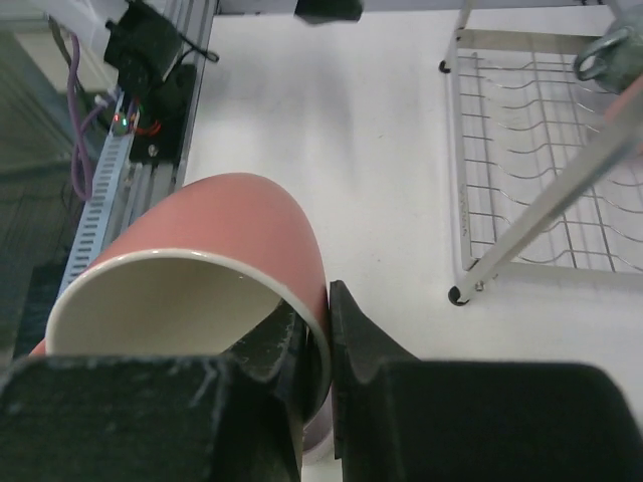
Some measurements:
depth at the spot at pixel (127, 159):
549 millimetres
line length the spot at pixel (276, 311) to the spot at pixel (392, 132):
495 millimetres
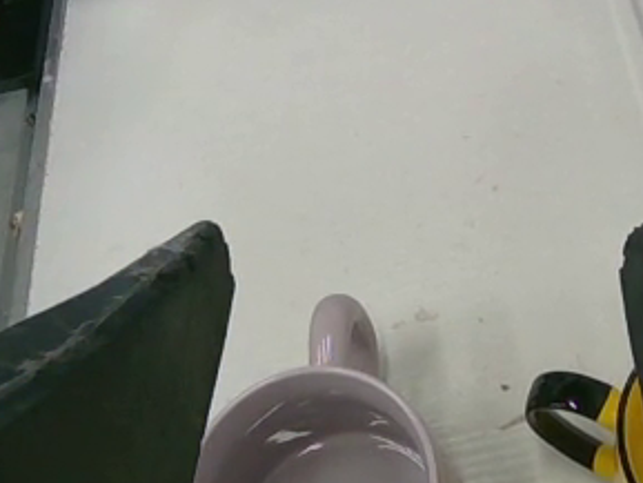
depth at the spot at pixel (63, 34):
594 millimetres
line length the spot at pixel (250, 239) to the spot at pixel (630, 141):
211 millimetres
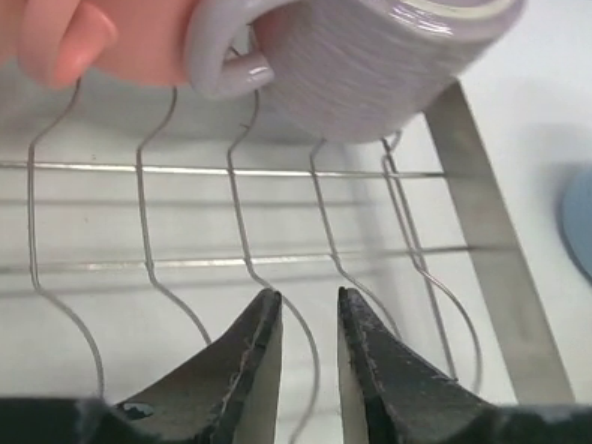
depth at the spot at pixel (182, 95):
311 millimetres
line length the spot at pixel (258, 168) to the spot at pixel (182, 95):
56 millimetres
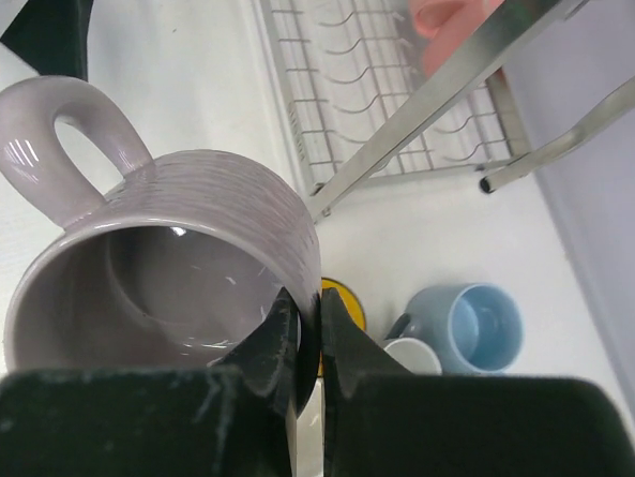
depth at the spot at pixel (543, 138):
599 millimetres
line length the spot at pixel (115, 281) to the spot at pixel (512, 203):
540 millimetres
